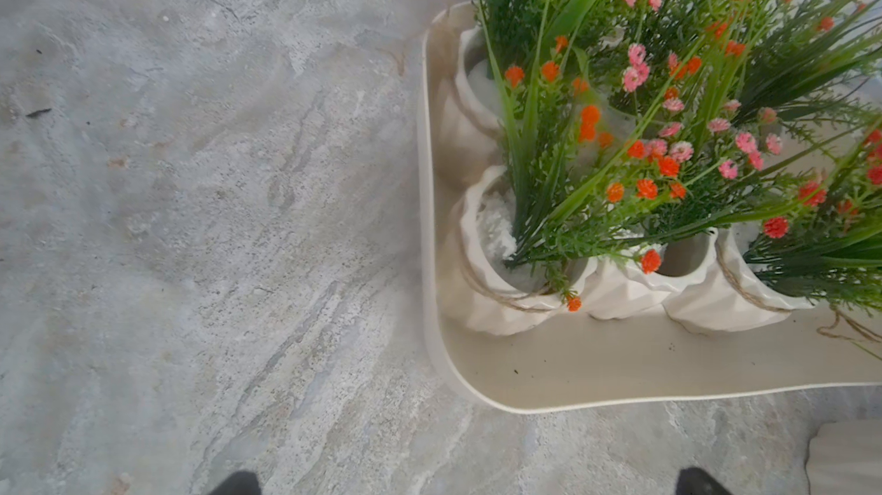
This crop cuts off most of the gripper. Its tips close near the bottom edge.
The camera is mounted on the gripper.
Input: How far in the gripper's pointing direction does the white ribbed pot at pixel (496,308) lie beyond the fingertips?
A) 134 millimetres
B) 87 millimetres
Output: A
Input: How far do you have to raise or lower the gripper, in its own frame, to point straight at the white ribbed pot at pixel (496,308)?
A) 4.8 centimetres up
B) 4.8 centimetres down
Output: B
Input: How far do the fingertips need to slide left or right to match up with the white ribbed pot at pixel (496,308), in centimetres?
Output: 1.5 centimetres right
